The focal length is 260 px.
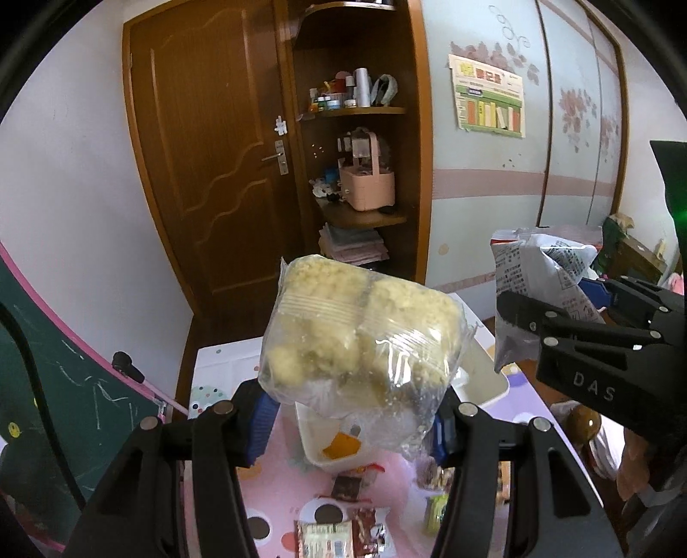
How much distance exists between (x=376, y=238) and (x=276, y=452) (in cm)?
111.2

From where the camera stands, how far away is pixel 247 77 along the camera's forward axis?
36.61 inches

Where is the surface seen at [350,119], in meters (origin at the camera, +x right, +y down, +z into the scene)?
(0.044, -0.886, 1.159)

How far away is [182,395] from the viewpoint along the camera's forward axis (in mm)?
1136

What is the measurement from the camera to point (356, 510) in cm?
28.0

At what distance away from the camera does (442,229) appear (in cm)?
98.0

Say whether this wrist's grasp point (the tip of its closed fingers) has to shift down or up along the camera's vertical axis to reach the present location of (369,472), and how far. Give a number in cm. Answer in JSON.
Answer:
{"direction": "down", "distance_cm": 23.9}

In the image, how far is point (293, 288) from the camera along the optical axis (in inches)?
3.78

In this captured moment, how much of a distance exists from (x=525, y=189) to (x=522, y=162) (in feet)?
0.457

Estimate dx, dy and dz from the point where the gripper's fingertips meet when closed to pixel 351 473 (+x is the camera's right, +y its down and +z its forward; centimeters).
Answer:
(1.5, 23.6, 19.3)

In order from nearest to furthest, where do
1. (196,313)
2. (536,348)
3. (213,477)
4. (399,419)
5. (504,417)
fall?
(213,477) → (399,419) → (536,348) → (504,417) → (196,313)

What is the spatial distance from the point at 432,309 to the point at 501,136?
3.669 ft

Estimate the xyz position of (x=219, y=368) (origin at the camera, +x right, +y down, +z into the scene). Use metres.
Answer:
(-0.267, 0.168, 0.517)

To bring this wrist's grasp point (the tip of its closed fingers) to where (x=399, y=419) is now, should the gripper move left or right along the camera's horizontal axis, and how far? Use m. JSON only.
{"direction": "right", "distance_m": 0.019}

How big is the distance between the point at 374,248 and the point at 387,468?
3.446 ft

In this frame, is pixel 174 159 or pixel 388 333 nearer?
pixel 388 333

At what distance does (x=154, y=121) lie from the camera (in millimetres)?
901

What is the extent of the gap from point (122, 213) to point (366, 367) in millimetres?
1364

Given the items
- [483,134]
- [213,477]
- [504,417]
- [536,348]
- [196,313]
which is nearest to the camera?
[213,477]

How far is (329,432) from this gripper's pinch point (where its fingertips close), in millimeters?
306

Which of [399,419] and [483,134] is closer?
[399,419]

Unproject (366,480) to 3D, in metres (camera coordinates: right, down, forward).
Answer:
(0.037, 0.280, 0.316)

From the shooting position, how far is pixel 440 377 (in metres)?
0.077

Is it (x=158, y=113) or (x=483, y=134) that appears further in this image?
(x=158, y=113)

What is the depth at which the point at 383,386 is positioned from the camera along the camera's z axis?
74mm

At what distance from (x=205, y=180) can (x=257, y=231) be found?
431 millimetres

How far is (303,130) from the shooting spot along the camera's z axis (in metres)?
1.164
